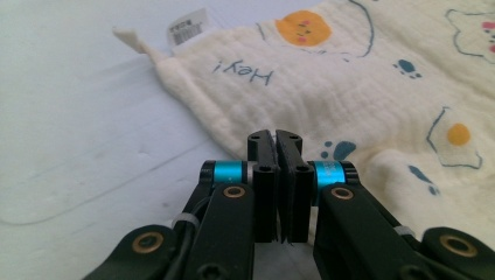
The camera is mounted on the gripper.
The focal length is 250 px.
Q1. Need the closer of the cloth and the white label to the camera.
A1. The cloth.

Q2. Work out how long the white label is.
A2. Around 0.030 meters.

